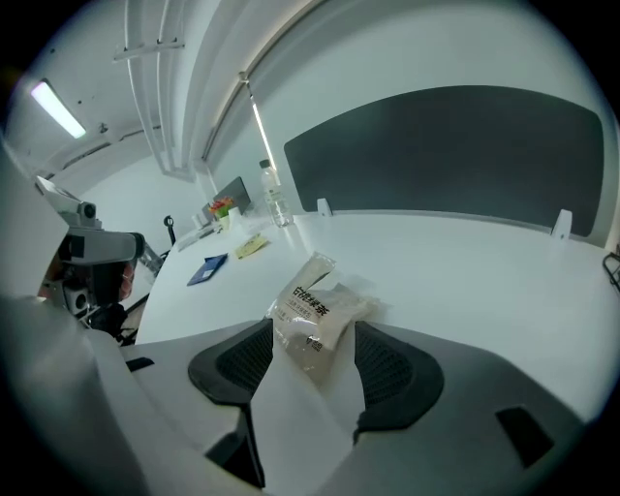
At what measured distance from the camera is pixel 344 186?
0.358 m

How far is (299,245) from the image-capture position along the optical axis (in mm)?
316

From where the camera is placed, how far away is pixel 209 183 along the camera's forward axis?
2011 millimetres

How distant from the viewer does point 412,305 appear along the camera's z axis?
125 millimetres

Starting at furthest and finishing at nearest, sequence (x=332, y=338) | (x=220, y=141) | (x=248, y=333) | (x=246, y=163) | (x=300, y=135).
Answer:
(x=220, y=141) → (x=246, y=163) → (x=300, y=135) → (x=332, y=338) → (x=248, y=333)

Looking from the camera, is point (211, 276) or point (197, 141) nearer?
point (211, 276)

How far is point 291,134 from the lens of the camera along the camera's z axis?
2.264 feet

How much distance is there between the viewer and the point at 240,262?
1.089ft

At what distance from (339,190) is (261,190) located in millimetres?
1023

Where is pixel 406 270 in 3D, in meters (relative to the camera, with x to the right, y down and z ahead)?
(0.122, 0.025, 0.166)

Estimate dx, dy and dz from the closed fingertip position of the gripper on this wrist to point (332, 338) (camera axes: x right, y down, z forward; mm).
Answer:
(26, 21, 7)

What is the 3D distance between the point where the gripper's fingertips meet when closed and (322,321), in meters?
0.025

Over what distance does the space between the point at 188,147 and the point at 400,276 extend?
2.894 meters

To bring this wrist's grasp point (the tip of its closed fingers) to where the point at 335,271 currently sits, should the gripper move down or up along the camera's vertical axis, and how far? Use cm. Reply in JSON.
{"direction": "up", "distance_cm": 2.4}

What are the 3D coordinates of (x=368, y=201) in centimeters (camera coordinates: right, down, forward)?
(14.4, -12.2, 33.8)

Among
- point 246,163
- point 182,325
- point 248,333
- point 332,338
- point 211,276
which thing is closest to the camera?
point 248,333

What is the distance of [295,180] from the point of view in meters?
0.452

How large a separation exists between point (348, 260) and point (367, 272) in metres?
0.043

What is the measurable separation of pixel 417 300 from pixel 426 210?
0.235 m

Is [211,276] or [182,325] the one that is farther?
[211,276]

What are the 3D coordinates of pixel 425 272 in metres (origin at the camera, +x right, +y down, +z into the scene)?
(0.141, 0.026, 0.152)

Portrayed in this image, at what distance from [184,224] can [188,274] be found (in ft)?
9.901

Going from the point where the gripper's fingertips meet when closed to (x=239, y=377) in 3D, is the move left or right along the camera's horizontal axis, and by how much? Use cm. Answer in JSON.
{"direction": "left", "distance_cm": 2.9}

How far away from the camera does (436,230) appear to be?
0.705ft

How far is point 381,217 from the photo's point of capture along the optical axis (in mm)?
326

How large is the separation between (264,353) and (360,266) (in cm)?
16.0
